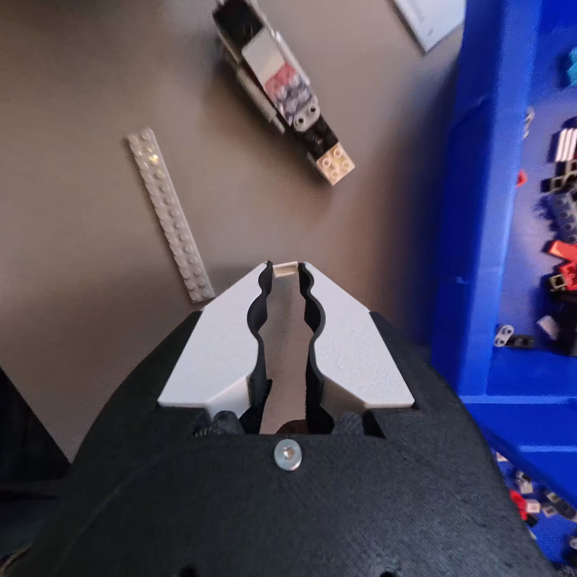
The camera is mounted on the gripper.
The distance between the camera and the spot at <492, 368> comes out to 14cm.
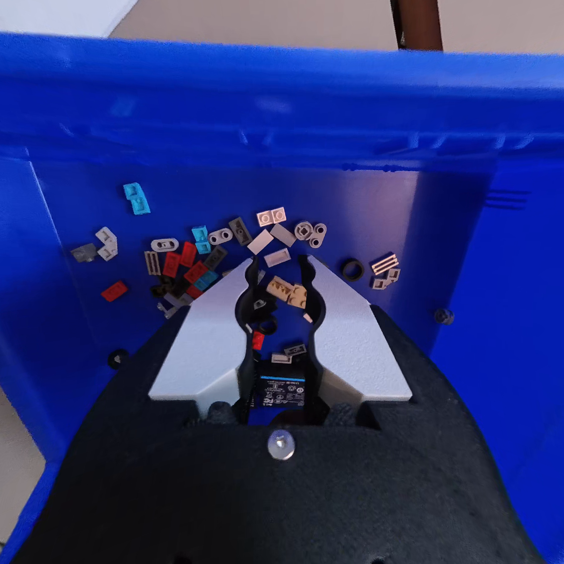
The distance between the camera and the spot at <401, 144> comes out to 7cm.
